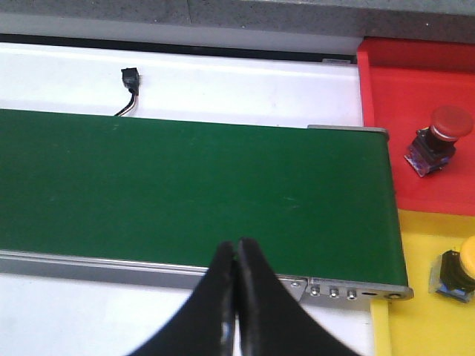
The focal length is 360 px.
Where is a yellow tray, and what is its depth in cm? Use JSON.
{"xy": [429, 324], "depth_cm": 32.6}
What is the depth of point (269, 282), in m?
0.086
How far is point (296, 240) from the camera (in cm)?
30.1
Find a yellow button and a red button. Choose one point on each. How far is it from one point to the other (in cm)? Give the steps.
Yellow button: at (467, 250), depth ≈ 28.7 cm
Red button: at (453, 122), depth ≈ 35.1 cm
Offset in the image plane ≈ 11.1 cm
Depth offset = 35.1 − 28.7 = 6.4 cm
Total distance = √(offset in the image plane² + depth offset²) = √(11.1² + 6.4²) = 12.8 cm
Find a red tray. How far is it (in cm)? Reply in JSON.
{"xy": [410, 78], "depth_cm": 48.7}
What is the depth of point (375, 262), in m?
0.290
